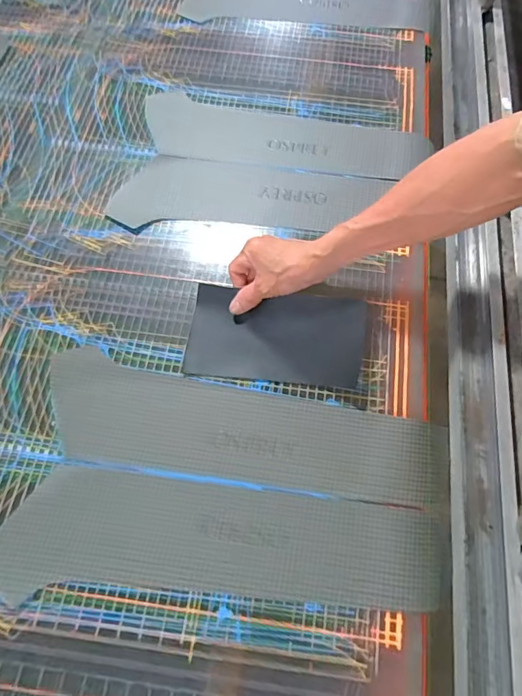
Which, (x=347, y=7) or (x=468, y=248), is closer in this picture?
(x=468, y=248)

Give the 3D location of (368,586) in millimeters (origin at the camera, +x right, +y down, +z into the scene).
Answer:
(106, 212, 449)

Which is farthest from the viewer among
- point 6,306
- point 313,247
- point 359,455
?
point 6,306

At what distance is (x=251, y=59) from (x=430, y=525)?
658 mm

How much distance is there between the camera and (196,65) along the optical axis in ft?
1.94

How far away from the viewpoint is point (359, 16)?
58.8cm

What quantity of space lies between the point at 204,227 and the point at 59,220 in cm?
19.0

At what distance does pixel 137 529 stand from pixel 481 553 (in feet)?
1.10

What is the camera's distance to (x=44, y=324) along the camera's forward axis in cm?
52.9

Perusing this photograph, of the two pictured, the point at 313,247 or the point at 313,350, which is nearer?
the point at 313,247

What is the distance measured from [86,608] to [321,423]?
26.7 centimetres

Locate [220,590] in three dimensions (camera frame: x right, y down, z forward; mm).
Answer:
(-31, 213, 464)

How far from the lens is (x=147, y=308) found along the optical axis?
20.59 inches

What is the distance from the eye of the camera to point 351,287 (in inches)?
19.83

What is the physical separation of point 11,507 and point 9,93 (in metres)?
0.56

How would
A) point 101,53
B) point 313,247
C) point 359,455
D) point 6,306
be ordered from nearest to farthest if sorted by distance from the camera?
point 313,247
point 359,455
point 6,306
point 101,53

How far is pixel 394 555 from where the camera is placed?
1.485 feet

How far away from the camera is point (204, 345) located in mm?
501

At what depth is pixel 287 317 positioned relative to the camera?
49.6 cm

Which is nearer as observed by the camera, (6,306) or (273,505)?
(273,505)

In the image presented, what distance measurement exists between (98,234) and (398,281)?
384 millimetres

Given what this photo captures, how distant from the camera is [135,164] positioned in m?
0.56

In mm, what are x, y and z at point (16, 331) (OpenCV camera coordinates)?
(-278, -29, 531)
